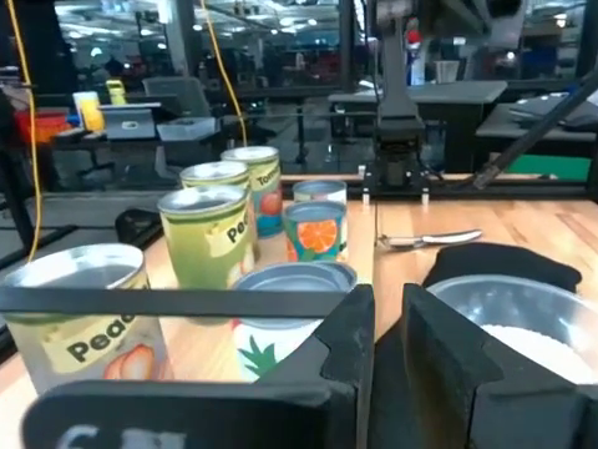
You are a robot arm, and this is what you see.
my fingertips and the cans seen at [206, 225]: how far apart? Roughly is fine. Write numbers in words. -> two hundred twenty-three millimetres
